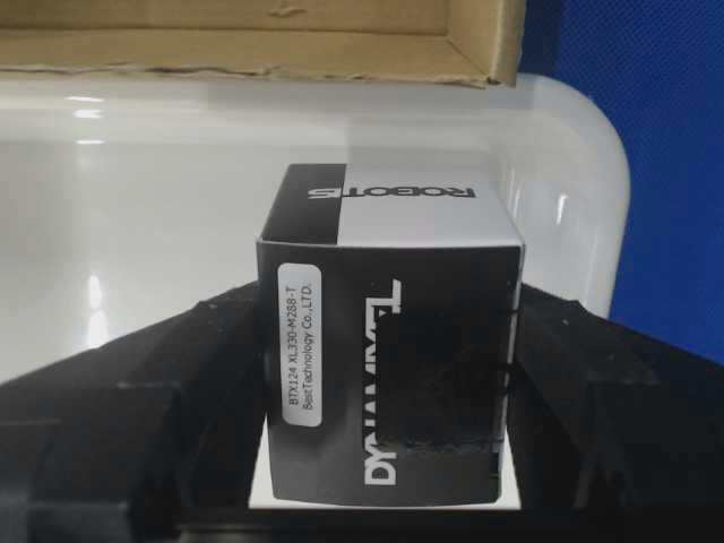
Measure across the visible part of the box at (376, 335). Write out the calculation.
Real size: about 4.5 cm
Edges: (265, 335), (513, 335)
Apparent size = 513 - 265 = 248 px
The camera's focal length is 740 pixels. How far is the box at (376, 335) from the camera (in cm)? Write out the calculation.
Distance = focal length * real size / apparent size = 740 * 4.5 / 248 = 13.4 cm
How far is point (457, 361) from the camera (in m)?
0.14
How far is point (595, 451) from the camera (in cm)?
9.2
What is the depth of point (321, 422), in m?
0.14
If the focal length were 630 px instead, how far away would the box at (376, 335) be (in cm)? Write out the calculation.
Distance = focal length * real size / apparent size = 630 * 4.5 / 248 = 11.4 cm
